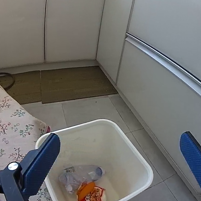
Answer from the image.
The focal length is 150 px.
Operator: Please report how much more distance separates the camera from the crushed bottle at 80,174 than from the white bin at 142,160. Use cm.
Robot: roughly 14.6 cm
Operator: How far away does the spot at pixel 23,112 sit from the point where this was shot (cm)?
Robot: roughly 40.6 cm
Operator: Who's farther from the camera here, the spot at pixel 132,73 or the spot at pixel 117,143?
Robot: the spot at pixel 132,73
Operator: quick q: the snack wrapper at 93,200 under 70 cm from the cam?
Robot: yes
Operator: How far into the scene is the spot at pixel 60,132, counting from the camera (cm)?
Robot: roughly 36.2 cm
Operator: Estimate how far from the lens the spot at pixel 43,101 is. Use cm.
Robot: roughly 83.1 cm
